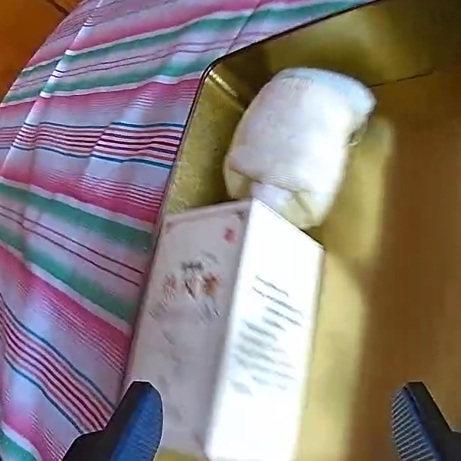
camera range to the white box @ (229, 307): 16 centimetres.
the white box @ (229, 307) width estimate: 7 centimetres.
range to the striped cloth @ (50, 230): 35 centimetres.
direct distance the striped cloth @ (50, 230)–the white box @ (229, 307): 26 centimetres.
